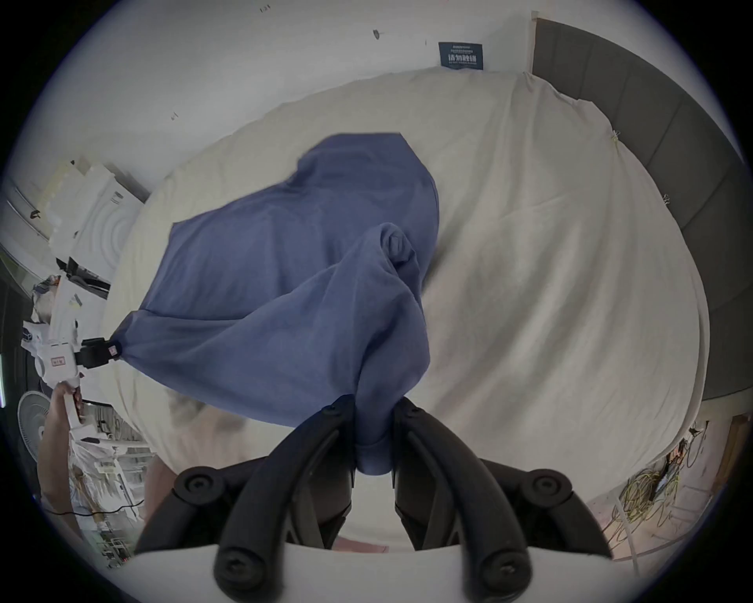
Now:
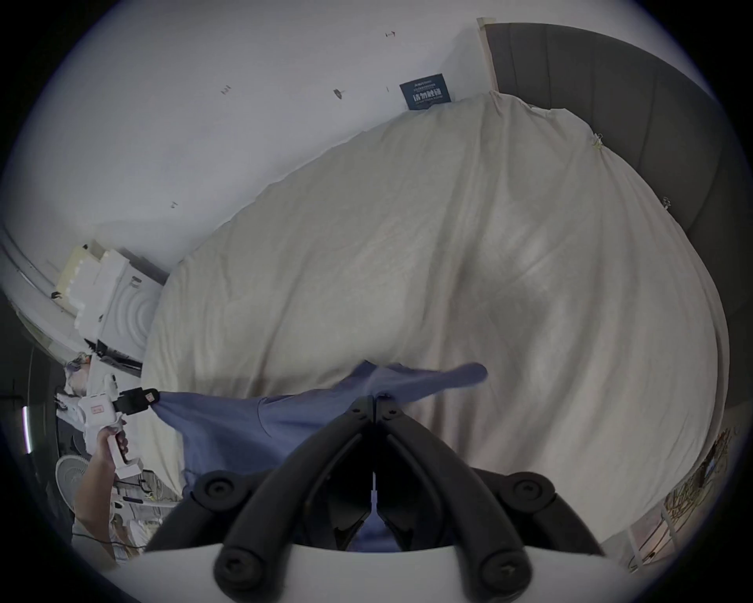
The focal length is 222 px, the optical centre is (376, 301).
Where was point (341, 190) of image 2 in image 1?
[365, 110]
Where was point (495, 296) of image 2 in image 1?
[514, 212]
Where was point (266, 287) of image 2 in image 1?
[269, 181]
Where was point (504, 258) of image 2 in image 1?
[524, 186]
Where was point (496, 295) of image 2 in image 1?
[515, 211]
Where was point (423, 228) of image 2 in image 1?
[449, 148]
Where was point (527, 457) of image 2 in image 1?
[542, 368]
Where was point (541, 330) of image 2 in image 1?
[554, 250]
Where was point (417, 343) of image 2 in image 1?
[437, 235]
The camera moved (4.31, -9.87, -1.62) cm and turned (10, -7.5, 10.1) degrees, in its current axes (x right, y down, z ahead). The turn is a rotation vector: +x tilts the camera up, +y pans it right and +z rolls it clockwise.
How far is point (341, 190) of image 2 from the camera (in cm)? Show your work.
In image 1: (365, 110)
Lens distortion: too large to triangulate
Estimated depth ≈ 48.3 cm
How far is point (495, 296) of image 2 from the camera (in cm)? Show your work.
In image 1: (514, 212)
Lens distortion: too large to triangulate
Estimated depth ≈ 24.3 cm
